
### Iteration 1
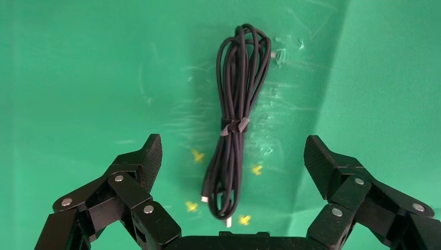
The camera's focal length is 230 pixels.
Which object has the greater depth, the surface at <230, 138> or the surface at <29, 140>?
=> The surface at <29, 140>, by depth.
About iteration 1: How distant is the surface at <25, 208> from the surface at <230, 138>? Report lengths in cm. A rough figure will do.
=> About 29 cm.

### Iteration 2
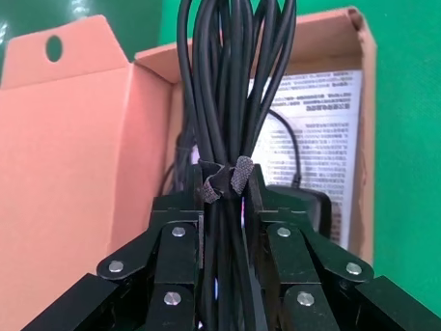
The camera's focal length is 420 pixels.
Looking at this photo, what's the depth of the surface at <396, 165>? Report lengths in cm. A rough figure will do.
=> It's about 27 cm away.
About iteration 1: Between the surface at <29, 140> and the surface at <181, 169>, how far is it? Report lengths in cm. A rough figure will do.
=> roughly 19 cm
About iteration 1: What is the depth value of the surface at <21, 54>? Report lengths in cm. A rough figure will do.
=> It's about 26 cm away.
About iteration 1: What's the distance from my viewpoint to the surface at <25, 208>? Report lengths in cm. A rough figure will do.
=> Roughly 30 cm.
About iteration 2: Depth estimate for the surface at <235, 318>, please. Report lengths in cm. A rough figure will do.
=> The depth is 16 cm.
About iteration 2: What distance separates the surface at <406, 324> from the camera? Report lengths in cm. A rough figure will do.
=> 9 cm, roughly.
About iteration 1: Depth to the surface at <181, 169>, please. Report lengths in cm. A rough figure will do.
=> About 27 cm from the camera.
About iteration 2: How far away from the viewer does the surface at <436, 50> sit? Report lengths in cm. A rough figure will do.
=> 27 cm.
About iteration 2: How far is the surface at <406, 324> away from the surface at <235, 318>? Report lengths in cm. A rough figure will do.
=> About 8 cm apart.
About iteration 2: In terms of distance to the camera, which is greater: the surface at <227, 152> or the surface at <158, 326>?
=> It would be the surface at <227, 152>.
